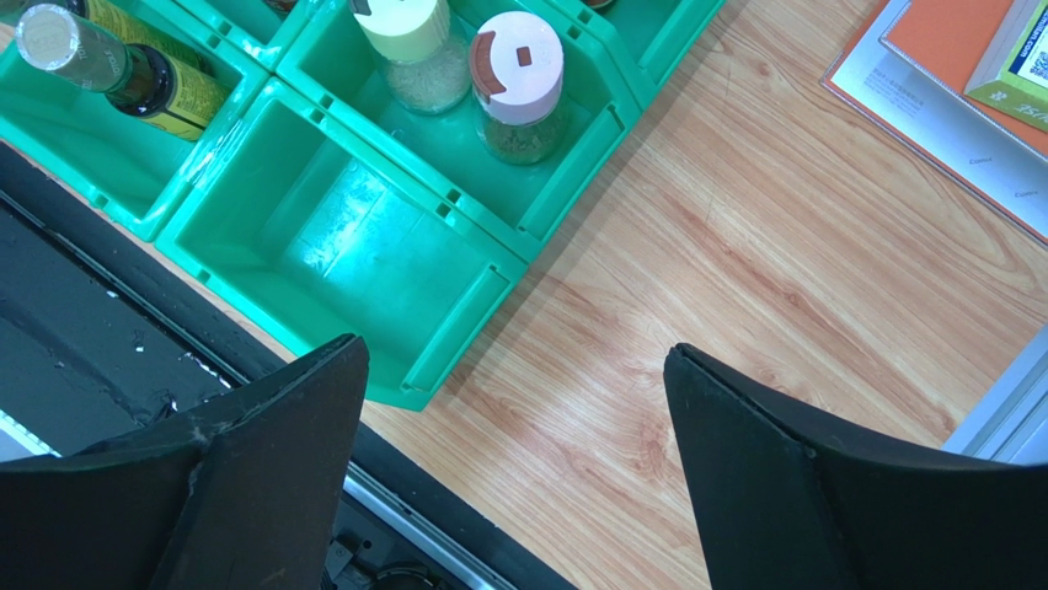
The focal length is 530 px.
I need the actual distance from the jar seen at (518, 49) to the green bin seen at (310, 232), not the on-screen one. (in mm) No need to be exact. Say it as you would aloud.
two hundred three millimetres
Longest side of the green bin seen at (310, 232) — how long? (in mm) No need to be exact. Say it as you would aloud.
one hundred eighty-two millimetres
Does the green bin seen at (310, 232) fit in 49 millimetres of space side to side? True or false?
false
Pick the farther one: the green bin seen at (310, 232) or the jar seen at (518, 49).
the green bin
